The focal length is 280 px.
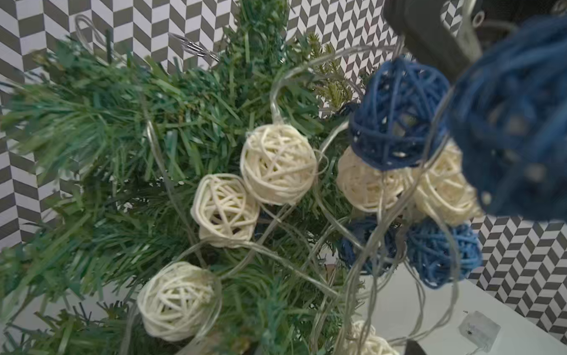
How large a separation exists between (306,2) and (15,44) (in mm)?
483

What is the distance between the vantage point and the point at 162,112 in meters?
0.131

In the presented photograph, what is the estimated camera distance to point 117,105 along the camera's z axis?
0.126 m

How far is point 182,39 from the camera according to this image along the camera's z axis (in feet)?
1.623

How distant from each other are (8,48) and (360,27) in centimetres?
66.2

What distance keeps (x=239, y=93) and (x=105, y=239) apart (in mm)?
85

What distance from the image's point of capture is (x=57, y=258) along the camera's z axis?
0.120m

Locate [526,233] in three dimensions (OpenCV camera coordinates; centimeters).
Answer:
(55.9, 12.1, 61.0)

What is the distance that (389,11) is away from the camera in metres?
0.109

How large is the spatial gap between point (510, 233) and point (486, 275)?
0.399ft

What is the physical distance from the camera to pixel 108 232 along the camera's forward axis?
0.128 meters

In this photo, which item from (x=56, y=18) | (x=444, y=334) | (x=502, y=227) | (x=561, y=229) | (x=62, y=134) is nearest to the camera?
(x=62, y=134)

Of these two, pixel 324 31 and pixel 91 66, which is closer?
pixel 91 66

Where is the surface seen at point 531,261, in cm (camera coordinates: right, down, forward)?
(56.6, 18.0, 60.6)

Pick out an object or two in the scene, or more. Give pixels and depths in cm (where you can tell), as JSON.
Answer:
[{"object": "string light", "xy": [279, 163]}, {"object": "battery box", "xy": [478, 327], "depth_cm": 50.8}]

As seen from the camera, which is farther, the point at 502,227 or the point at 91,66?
the point at 502,227

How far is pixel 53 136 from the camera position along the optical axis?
0.373ft

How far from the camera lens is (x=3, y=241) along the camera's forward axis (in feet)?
1.531
